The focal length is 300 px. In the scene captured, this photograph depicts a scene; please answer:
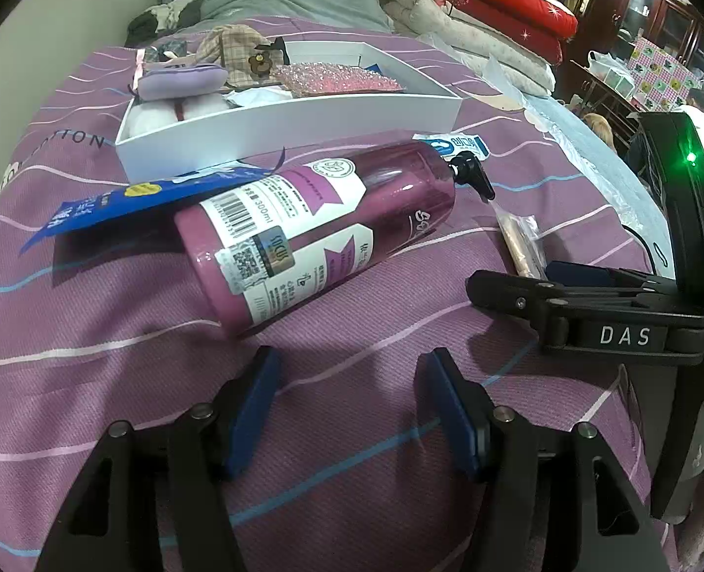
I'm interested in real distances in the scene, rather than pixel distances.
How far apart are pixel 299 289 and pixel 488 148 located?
225 millimetres

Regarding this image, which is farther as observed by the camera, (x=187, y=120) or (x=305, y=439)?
(x=187, y=120)

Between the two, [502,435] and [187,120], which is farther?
[187,120]

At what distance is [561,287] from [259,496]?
0.449 feet

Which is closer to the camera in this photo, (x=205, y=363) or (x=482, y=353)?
(x=205, y=363)

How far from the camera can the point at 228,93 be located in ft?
0.580

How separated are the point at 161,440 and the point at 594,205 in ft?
1.094

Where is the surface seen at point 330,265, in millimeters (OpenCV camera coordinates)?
(-8, -8, 113)

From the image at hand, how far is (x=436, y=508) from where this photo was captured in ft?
0.270

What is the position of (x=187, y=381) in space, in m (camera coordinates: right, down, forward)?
(-0.061, 0.036, 0.097)

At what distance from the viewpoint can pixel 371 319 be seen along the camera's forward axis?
12.9cm

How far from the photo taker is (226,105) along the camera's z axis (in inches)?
6.73

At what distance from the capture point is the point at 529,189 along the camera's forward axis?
0.685 feet

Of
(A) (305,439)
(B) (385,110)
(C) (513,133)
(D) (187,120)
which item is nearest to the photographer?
(A) (305,439)

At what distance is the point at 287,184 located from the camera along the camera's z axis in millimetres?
107

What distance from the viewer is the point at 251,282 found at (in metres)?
0.095

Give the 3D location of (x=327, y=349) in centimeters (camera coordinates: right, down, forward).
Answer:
(-1.0, 2.6, 11.9)

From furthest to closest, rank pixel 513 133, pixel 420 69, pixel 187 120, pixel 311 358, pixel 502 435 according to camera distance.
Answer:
pixel 420 69
pixel 513 133
pixel 187 120
pixel 311 358
pixel 502 435

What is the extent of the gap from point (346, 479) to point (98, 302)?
121mm

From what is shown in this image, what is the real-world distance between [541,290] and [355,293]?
0.082 m

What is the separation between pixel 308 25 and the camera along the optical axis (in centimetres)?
33.0

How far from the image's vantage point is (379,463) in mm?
92

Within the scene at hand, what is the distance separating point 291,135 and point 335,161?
0.083 metres
